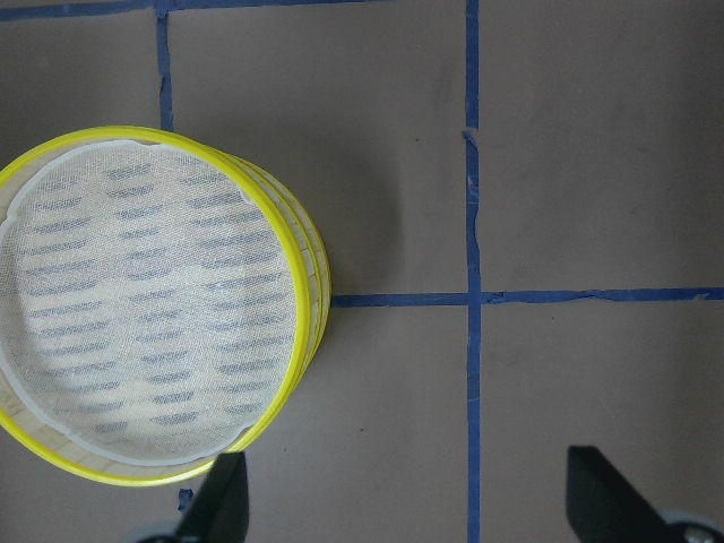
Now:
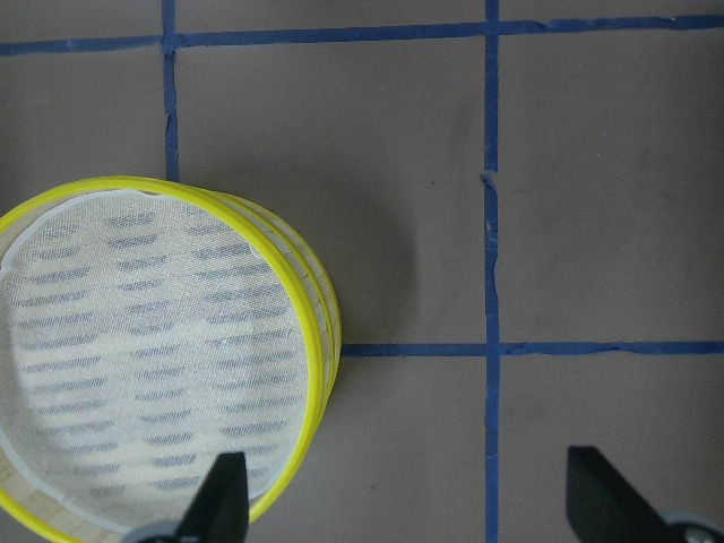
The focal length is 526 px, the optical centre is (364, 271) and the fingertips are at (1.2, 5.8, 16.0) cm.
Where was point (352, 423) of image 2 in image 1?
[341, 370]
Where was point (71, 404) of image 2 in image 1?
[76, 346]
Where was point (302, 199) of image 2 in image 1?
[291, 156]
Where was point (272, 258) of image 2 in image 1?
[263, 204]
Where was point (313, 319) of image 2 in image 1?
[302, 263]
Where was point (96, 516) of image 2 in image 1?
[101, 449]
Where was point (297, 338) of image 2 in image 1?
[286, 280]
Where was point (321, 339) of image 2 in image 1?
[309, 282]
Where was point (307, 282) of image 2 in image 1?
[296, 228]
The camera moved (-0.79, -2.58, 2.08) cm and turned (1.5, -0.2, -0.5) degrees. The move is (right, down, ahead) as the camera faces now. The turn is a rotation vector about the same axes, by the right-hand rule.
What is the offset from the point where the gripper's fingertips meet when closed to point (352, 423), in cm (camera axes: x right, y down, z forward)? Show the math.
Match in image 1: (341, 370)
Lens distortion: small
With the camera's turn undone = (341, 370) rotated by (-1.5, 0.2, 0.5) degrees = (342, 384)
Disparity in y = 384 - 423 = -39 px
Pixels from centre = 384 - 271 = 113 px
Depth = (focal length * move down - pixels from centre * move ahead) / disparity = (526 * (-2.58) - 113 * 2.08) / (-39) = (-1357.08 - 235.04) / (-39) = -1592.12 / (-39) = 40.8 cm
Right of the camera = (x - centre x) * depth / focal length = (352 - 364) * 40.8 / 526 = -0.9 cm
Down from the camera = (y - centre y) * depth / focal length = (423 - 271) * 40.8 / 526 = 11.8 cm
Offset = (right, down, depth) - fingertips = (-0.9, 11.8, 40.8) - (1.2, 5.8, 16.0) = (-2.1, 6.0, 24.8) cm
Is that point where the fingertips would close? no
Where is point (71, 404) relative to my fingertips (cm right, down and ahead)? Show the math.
Match in image 1: (76, 346)
Lens distortion: small
With the camera's turn undone = (76, 346) rotated by (-1.5, 0.2, 0.5) degrees = (77, 357)
Disparity in y = 357 - 404 = -47 px
Pixels from centre = 357 - 271 = 86 px
Depth = (focal length * move down - pixels from centre * move ahead) / disparity = (526 * (-2.58) - 86 * 2.08) / (-47) = (-1357.08 - 178.88) / (-47) = -1535.96 / (-47) = 32.7 cm
Right of the camera = (x - centre x) * depth / focal length = (71 - 364) * 32.7 / 526 = -18.2 cm
Down from the camera = (y - centre y) * depth / focal length = (404 - 271) * 32.7 / 526 = 8.3 cm
Offset = (right, down, depth) - fingertips = (-18.2, 8.3, 32.7) - (1.2, 5.8, 16.0) = (-19.4, 2.5, 16.7) cm
Is that point where the fingertips would close? no
